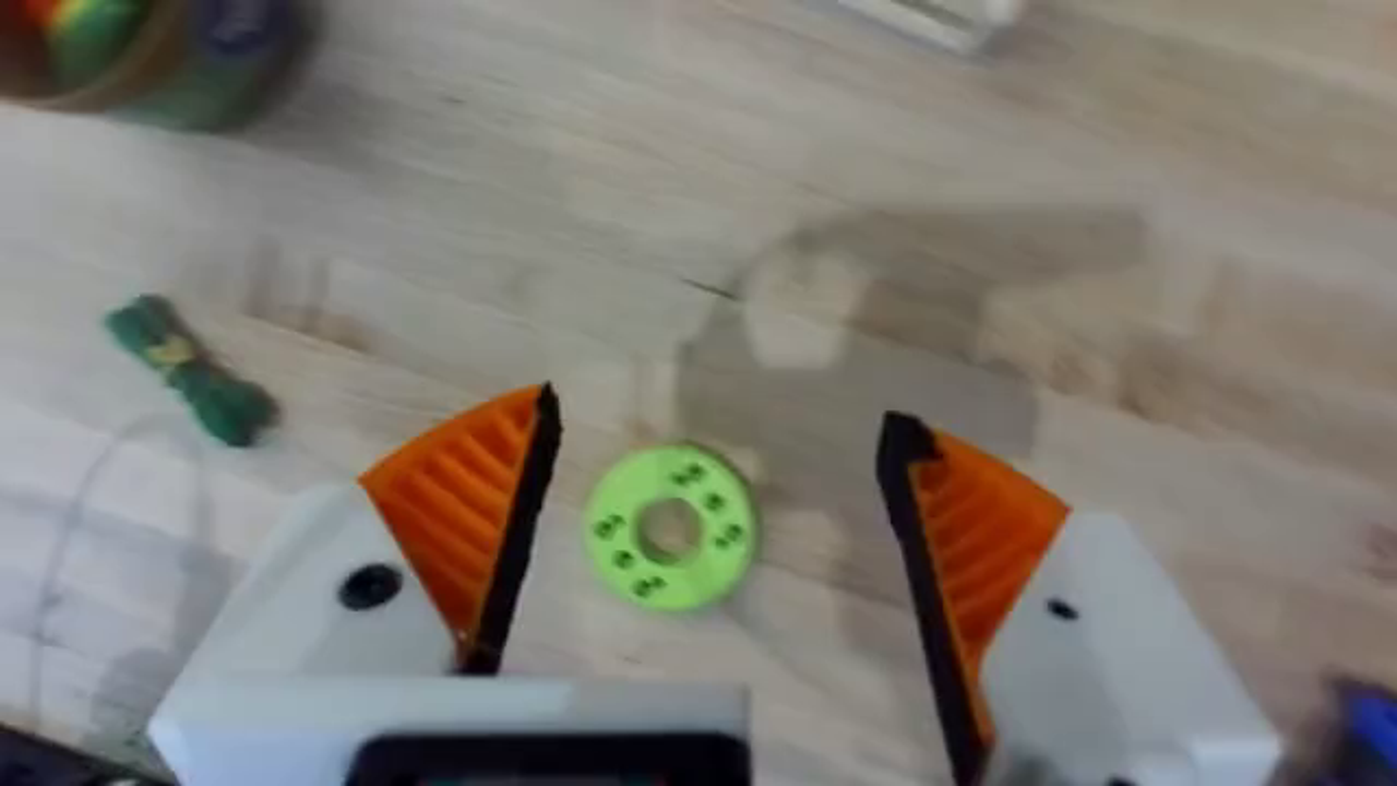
**For my lab report, what is the width of the bright green round disc in centimeters? Digits only.**
9.0

